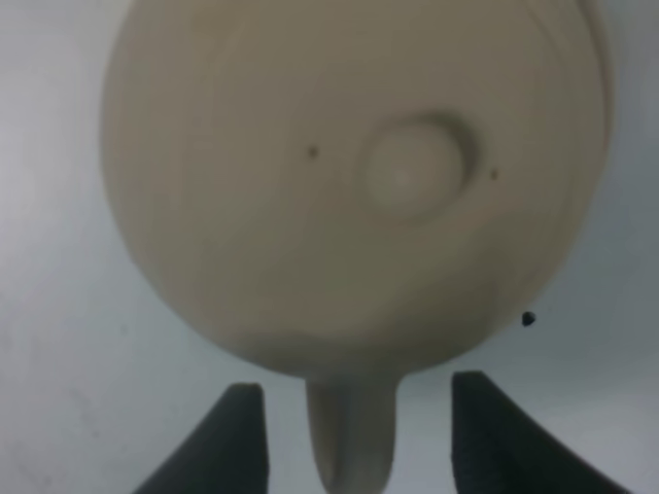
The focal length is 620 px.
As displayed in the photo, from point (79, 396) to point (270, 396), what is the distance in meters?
0.09

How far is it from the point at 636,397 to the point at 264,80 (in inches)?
5.29

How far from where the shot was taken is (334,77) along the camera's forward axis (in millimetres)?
143

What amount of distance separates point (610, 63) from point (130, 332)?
0.14m

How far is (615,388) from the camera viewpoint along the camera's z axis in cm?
17.6

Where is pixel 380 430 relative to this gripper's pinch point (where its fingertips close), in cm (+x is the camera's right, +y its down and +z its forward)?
(1.0, 1.9, 5.3)

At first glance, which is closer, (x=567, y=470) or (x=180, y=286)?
(x=567, y=470)

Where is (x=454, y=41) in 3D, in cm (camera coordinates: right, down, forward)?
(2.9, -4.8, 14.4)

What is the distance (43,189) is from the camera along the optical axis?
0.519 ft

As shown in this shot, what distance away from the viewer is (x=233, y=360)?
0.556ft

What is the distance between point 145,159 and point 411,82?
0.213 feet

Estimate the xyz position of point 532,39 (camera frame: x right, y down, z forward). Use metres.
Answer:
(0.048, -0.049, 0.146)

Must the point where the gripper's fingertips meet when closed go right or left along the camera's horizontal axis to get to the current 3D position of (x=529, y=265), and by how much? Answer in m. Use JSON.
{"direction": "right", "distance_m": 0.048}

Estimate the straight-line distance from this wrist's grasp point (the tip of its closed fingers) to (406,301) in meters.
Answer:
0.04

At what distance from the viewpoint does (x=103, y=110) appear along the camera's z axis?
0.15 metres

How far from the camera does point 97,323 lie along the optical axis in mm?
166

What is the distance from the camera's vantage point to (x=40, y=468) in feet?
0.57

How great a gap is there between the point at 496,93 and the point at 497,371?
2.98 inches

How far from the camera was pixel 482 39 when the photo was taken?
0.473 feet

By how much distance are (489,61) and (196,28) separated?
0.223 feet

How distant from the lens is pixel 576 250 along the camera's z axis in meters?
0.17

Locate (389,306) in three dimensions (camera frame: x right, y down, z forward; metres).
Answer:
(0.016, 0.014, 0.155)

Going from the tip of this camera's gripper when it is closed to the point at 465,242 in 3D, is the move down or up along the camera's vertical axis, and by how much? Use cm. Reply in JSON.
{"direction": "up", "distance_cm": 3.3}

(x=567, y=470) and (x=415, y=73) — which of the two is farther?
(x=415, y=73)
